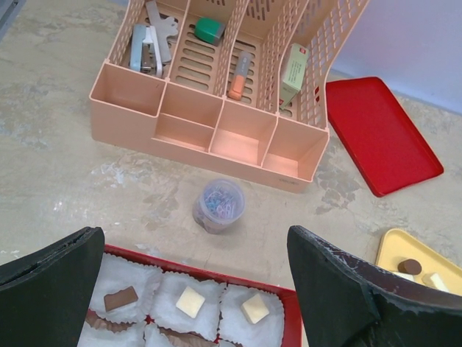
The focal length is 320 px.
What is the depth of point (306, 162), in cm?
50.1
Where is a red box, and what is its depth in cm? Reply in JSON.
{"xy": [168, 265], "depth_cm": 36.0}
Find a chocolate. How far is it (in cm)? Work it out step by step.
Pixel: (120, 298)
Opposite edges: (104, 304), (135, 292)
Size in the image = sqrt((135 - 104)**2 + (304 - 292)**2) = 33 px
True size ~ 3.4 cm
Depth = focal length * true size / size in the image = 320 * 3.4 / 33 = 33.0 cm
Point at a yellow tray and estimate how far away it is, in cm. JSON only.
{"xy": [402, 247], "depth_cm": 51.3}
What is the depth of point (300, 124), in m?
0.453
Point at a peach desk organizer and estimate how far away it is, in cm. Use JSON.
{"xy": [170, 117], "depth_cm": 42.5}
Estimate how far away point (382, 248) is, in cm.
49.8
